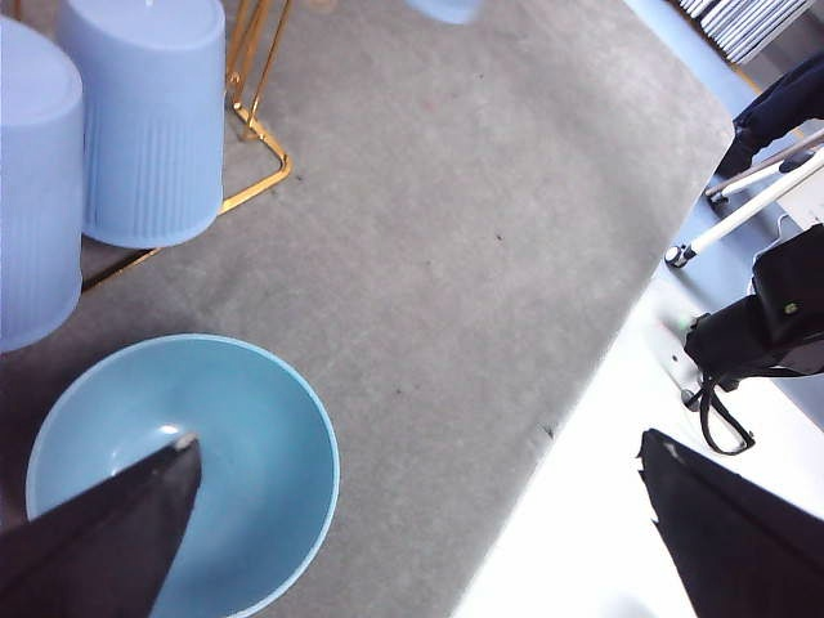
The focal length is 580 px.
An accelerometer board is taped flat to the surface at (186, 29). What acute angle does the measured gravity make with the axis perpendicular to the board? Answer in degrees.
0°.

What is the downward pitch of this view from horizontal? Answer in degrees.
52°.

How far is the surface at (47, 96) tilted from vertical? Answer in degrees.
76°.

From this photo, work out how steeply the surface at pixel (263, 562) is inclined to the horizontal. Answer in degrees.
65°.

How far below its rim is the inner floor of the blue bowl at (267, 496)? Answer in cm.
4.8 cm.

